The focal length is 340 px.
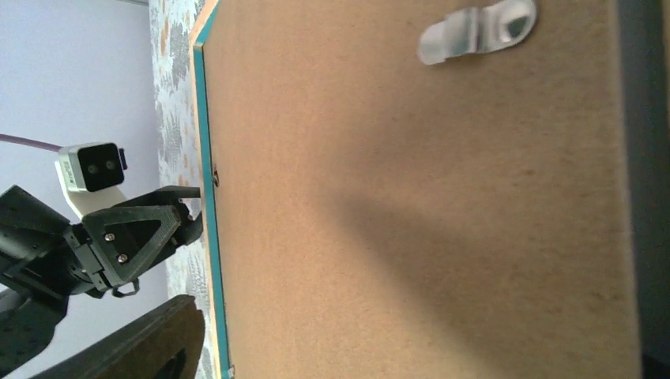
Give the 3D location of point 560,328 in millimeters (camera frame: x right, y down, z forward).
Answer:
(45, 27, 67)

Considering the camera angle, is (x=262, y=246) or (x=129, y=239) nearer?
(x=262, y=246)

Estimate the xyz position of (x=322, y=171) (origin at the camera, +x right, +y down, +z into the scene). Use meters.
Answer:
(-0.006, -0.009, 0.140)

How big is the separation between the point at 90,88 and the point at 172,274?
1.229 feet

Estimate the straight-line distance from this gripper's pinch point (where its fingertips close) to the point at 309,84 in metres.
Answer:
0.095

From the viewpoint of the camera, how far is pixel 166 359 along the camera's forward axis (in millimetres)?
83

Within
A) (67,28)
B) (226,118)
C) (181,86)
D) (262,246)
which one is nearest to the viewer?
(262,246)

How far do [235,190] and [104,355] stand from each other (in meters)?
0.202

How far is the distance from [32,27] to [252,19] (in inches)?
24.44

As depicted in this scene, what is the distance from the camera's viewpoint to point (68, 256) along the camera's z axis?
1.064 feet

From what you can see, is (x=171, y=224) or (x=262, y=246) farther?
(x=171, y=224)

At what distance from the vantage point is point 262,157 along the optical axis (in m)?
0.200

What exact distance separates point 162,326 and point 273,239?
0.116m

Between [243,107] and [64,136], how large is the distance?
573 millimetres

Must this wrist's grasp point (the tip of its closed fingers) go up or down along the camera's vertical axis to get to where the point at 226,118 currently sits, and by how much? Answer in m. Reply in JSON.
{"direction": "up", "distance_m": 0.093}

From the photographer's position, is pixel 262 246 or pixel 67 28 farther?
pixel 67 28

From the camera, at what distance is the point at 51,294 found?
32.9 cm

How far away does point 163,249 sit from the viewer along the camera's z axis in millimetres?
336

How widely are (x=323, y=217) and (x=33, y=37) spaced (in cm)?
72.2

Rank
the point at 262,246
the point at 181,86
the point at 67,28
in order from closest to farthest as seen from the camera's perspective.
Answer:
the point at 262,246, the point at 181,86, the point at 67,28

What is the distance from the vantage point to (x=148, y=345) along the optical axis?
0.239ft

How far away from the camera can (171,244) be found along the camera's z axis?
0.345m

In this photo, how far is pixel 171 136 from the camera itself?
20.83 inches

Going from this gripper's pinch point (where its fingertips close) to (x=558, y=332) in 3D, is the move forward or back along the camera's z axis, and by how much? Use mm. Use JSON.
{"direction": "back", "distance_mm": 28}

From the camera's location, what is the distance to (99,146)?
0.312m

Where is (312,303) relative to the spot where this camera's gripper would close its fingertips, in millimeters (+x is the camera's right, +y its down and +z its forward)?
(-13, 18, 62)

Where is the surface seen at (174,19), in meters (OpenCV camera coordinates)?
(-0.218, -0.232, 0.451)
